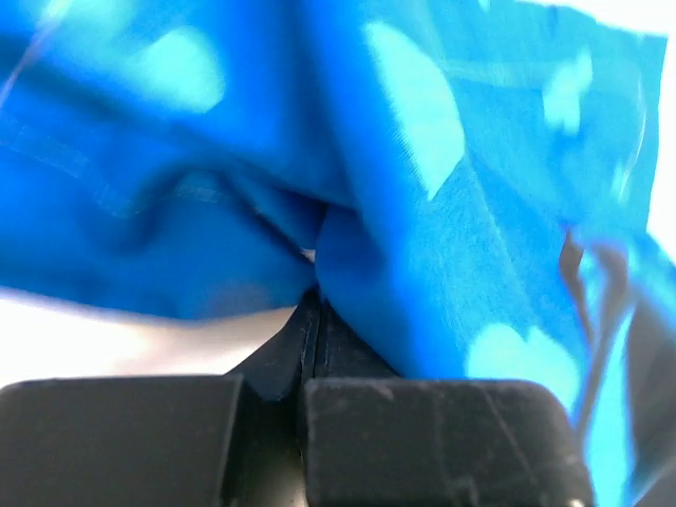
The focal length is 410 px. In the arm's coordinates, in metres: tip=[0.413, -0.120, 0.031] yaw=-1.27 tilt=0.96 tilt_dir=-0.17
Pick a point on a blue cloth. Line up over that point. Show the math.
Blue cloth: at (191, 143)
Where the gripper would land: (319, 303)
Gap right in the picture ≈ -0.047 m
Gap up in the picture ≈ 0.051 m
Picture right, in the arm's axes = (cos(yaw), sin(yaw)) = (cos(-1.27), sin(-1.27)) = (0.296, -0.955)
Picture up, in the arm's axes = (-sin(yaw), cos(yaw)) = (0.955, 0.296)
Move = gap right * picture right + gap up * picture up = -0.047 * (0.296, -0.955) + 0.051 * (0.955, 0.296) = (0.035, 0.060) m
New position = tip + move = (0.413, -0.120) + (0.035, 0.060) = (0.448, -0.060) m
Length of the move = sqrt(0.035^2 + 0.060^2) = 0.069 m
Lined up already (within 0.02 m)? 0.069 >= 0.02, so no
